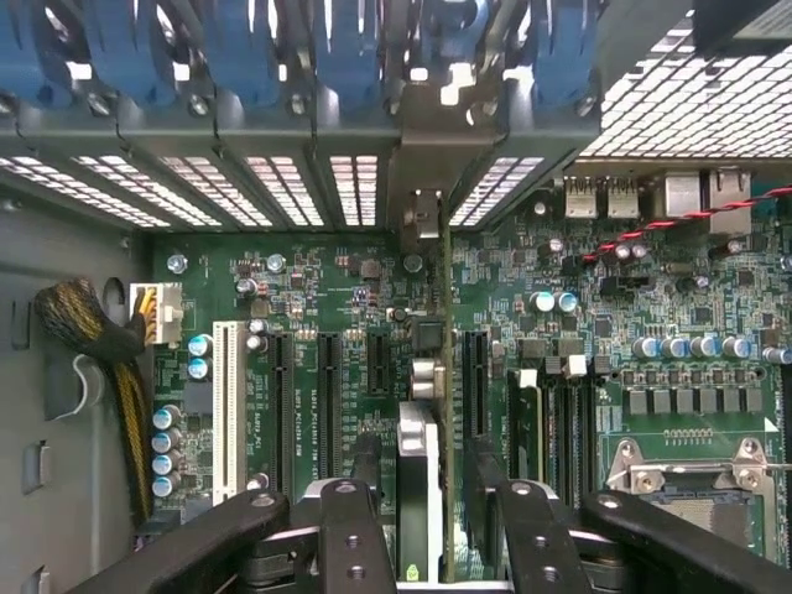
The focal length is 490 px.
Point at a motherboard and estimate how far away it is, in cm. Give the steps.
Location: (623, 371)
Edges: (155, 392), (782, 392)
Apparent size = 782 - 155 = 627 px
Physical size: about 27.5 cm
Depth = focal length * physical size / apparent size = 490 * 27.5 / 627 = 21.5 cm
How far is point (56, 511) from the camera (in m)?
0.15
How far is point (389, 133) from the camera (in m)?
0.10
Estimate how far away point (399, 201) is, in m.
0.15
